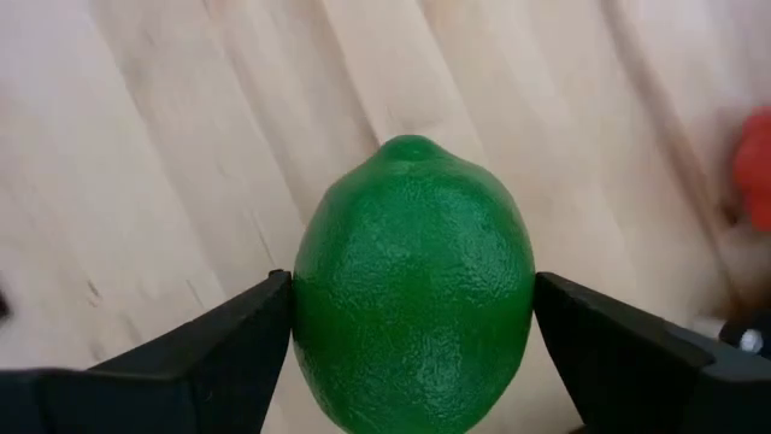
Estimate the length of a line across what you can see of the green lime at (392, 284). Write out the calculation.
Real span: about 6.0 cm
Edges: (293, 284), (534, 284)
Span in the image = 534 - 293 = 241 px
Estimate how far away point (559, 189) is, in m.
0.194
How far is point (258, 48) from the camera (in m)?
0.179
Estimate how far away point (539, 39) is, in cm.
19.3
